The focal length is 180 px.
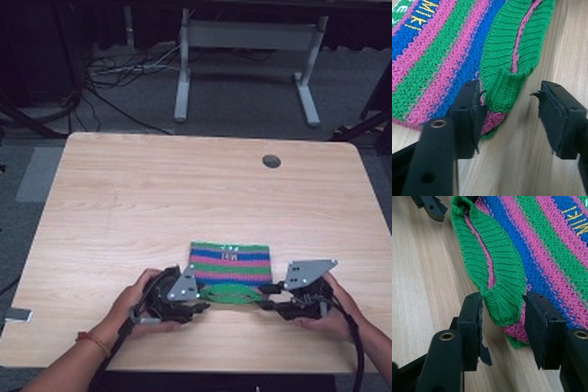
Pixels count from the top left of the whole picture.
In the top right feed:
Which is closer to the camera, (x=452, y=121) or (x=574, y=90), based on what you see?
(x=452, y=121)

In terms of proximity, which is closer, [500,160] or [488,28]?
[500,160]

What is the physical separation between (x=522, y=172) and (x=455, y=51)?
0.305ft

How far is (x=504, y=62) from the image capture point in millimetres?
125

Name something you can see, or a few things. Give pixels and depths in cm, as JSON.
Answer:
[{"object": "green ribbed cuff", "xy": [500, 87], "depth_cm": 10.6}]

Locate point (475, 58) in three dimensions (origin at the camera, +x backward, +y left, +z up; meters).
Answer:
(-0.129, 0.010, 0.029)

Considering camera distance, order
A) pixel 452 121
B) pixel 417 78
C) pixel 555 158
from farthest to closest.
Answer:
pixel 417 78 > pixel 555 158 > pixel 452 121

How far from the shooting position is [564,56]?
0.13 metres

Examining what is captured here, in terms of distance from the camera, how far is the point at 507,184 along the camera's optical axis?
0.324ft

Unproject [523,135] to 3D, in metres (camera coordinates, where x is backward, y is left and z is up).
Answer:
(-0.109, -0.021, -0.023)

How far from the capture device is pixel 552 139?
8.3 cm

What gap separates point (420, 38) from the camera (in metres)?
0.14

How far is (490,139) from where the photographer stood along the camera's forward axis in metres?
0.11

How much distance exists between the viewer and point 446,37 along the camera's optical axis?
13.7 cm

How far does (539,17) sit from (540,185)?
116 millimetres

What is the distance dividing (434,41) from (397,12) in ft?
0.14

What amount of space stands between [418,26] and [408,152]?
0.363 ft

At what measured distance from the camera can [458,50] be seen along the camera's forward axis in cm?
13.2
